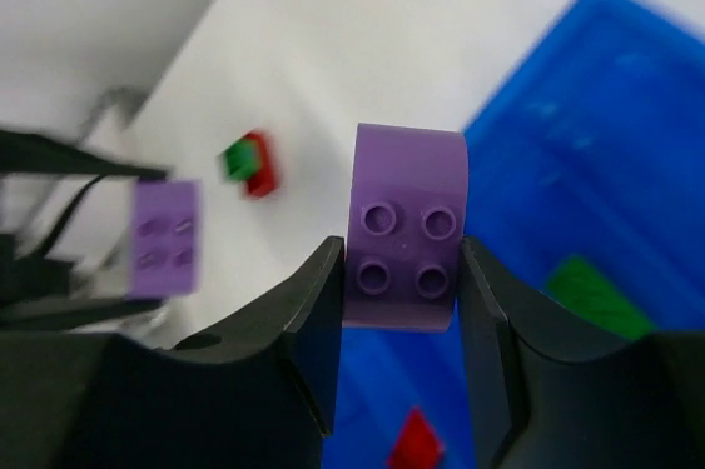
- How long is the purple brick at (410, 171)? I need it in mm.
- 55 millimeters.
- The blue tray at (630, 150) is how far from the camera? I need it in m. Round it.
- 0.31 meters.
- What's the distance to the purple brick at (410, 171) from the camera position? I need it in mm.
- 132 millimeters.
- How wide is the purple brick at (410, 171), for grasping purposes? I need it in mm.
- 30 millimeters.
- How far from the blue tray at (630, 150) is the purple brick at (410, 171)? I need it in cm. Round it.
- 23 centimeters.
